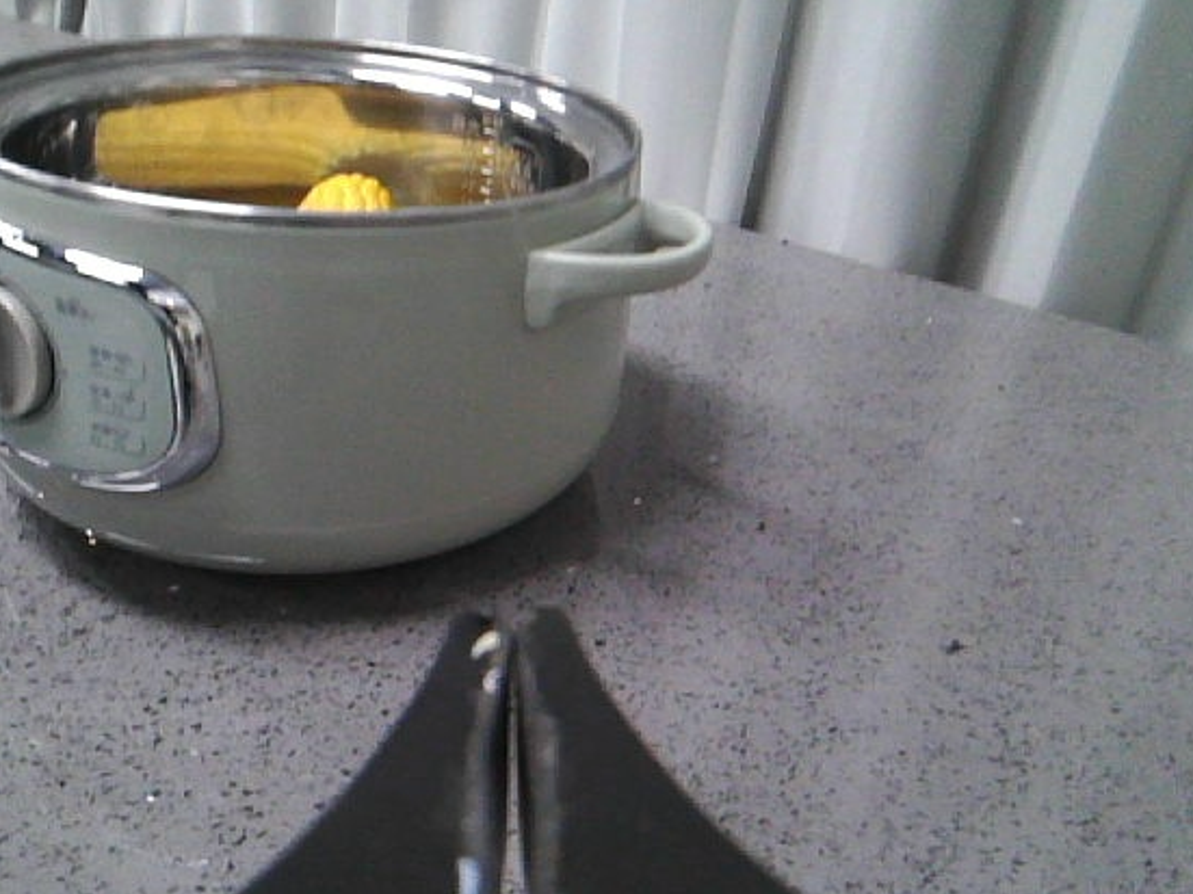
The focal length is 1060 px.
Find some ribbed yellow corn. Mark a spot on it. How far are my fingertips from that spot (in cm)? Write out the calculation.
Where the fingertips would meet: pixel (528, 678), depth ~ 11.7 cm
Ribbed yellow corn: pixel (343, 191), depth ~ 45.2 cm
Ahead = object depth - fingertip depth = 45.2 - 11.7 = 33.5 cm
Right of the fingertips ~ -7.7 cm
Down from the fingertips ~ -11.7 cm
Straight-line distance = sqrt(ahead**2 + right**2 + down**2) = sqrt(33.5**2 + (-7.7)**2 + (-11.7)**2) = 36.3 cm
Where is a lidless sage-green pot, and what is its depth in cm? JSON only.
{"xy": [360, 392], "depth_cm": 29.7}
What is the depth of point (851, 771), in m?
0.303
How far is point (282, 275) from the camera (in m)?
0.278
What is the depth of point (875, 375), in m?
0.537
